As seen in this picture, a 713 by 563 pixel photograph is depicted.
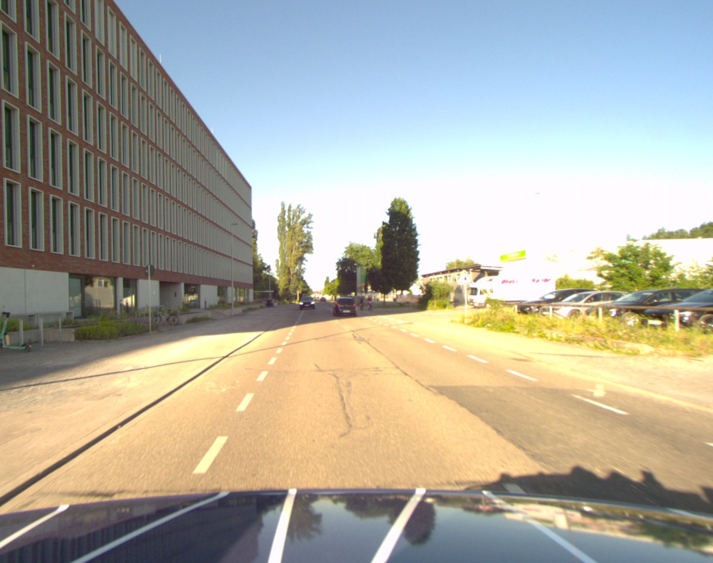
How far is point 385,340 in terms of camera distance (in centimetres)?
1687

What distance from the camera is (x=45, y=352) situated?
10.8 meters

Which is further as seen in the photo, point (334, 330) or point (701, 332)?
point (334, 330)

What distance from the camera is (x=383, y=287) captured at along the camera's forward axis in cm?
6410

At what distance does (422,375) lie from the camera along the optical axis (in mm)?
9013

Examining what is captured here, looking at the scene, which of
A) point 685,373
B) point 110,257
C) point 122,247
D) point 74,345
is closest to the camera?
point 685,373

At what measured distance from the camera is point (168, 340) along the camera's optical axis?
14602mm

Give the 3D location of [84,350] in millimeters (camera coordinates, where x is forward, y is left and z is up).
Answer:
(11293, 9163, -2307)

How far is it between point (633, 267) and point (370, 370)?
27.8 metres

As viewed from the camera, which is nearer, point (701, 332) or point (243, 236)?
point (701, 332)

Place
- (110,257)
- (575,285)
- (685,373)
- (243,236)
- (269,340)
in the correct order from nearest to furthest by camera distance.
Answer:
1. (685,373)
2. (269,340)
3. (110,257)
4. (575,285)
5. (243,236)

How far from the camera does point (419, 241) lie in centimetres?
5299

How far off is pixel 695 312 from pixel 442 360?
29.5ft

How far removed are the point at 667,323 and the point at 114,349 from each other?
17.2m

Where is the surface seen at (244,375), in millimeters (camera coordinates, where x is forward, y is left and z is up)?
(8305, 2616, -2161)

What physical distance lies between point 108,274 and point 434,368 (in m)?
21.2

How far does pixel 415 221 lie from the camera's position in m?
53.1

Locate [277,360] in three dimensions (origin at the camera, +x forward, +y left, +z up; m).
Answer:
(10.27, 2.28, -2.20)

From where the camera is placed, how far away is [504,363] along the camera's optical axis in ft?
37.2

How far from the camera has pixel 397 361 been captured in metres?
10.9

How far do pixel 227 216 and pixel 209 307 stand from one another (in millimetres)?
19323

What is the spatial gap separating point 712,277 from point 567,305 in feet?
66.1
